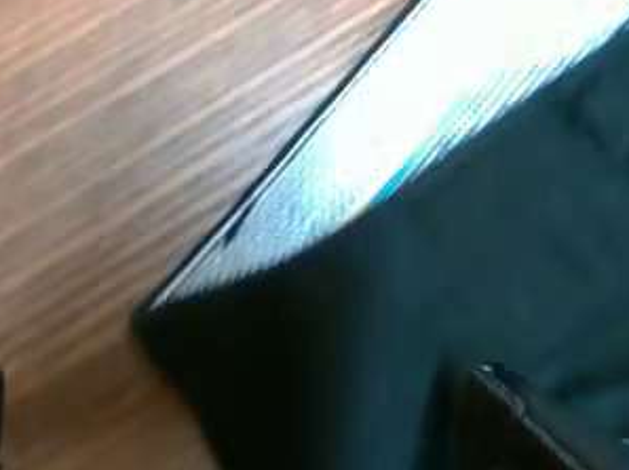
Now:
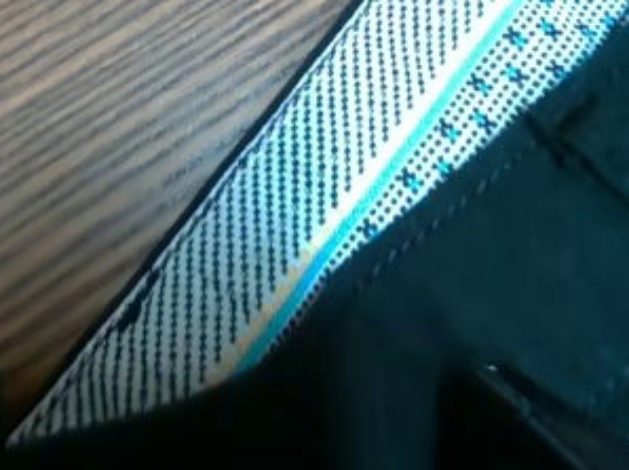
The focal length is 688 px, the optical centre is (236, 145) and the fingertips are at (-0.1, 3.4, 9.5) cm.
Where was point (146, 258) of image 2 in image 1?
[240, 198]
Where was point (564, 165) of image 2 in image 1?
[573, 128]
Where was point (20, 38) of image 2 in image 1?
[153, 28]
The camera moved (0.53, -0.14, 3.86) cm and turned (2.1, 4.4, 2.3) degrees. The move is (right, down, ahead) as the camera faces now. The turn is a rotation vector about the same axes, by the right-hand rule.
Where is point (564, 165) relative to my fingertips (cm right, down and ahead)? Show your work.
Same point in image 1: (573, 128)
Lens distortion: small
Corrected for the turn = (573, 128) rotated by (-2.1, -4.4, -2.3) degrees = (509, 141)
Disparity in x = 509 − 564 = -55 px
Pixels from centre = 509 − 236 = 273 px
Depth = (focal length × move right − pixels from centre × move ahead) / disparity = (688 × 0.53 − 273 × 3.86) / (-55) = (364.64 − 1053.78) / (-55) = -689.14 / (-55) = 12.5 cm
Right of the camera = (x − centre x) × depth / focal length = (564 − 236) × 12.5 / 688 = 6.0 cm
Down from the camera = (y − centre y) × depth / focal length = (165 − 145) × 12.5 / 688 = 0.4 cm
Offset = (right, down, depth) − fingertips = (6.0, 0.4, 12.5) − (-0.1, 3.4, 9.5) = (6.1, -3.0, 3.0) cm
Between the fingers? no
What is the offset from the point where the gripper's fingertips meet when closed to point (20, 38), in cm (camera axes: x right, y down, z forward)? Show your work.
Same point in image 1: (153, 28)
Lens distortion: small
Corrected for the turn = (153, 28) rotated by (-2.1, -4.4, -2.3) degrees = (95, 57)
Disparity in x = 95 − 20 = 75 px
Pixels from centre = 95 − 236 = -141 px
Depth = (focal length × move right − pixels from centre × move ahead) / disparity = (688 × 0.53 − (-141) × 3.86) / 75 = (364.64 − (-544.26)) / 75 = 908.9 / 75 = 12.1 cm
Right of the camera = (x − centre x) × depth / focal length = (20 − 236) × 12.1 / 688 = -3.8 cm
Down from the camera = (y − centre y) × depth / focal length = (38 − 145) × 12.1 / 688 = -1.9 cm
Offset = (right, down, depth) − fingertips = (-3.8, -1.9, 12.1) − (-0.1, 3.4, 9.5) = (-3.7, -5.3, 2.6) cm
Between the fingers? no
